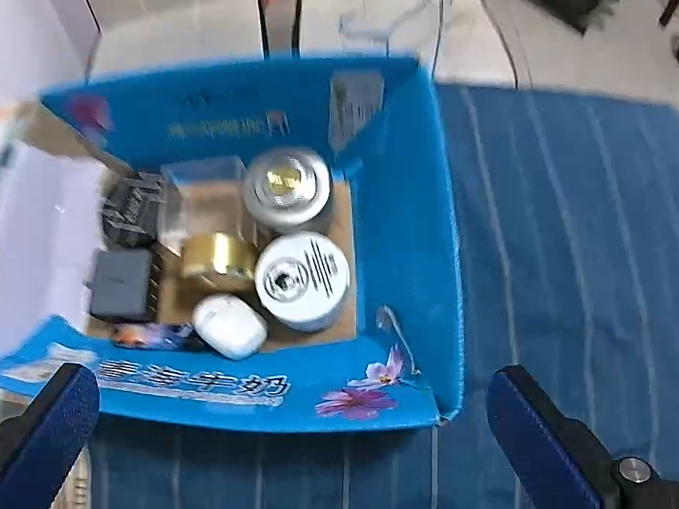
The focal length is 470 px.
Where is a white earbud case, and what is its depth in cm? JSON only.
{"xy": [228, 326], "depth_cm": 32.2}
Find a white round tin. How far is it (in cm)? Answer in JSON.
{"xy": [303, 281], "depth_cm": 31.4}
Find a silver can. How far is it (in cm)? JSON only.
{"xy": [288, 186], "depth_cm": 32.8}
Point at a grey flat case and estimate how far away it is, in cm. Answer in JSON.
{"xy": [122, 284], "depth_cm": 34.5}
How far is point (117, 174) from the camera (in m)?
0.403
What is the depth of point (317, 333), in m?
0.339
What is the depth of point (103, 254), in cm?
35.8
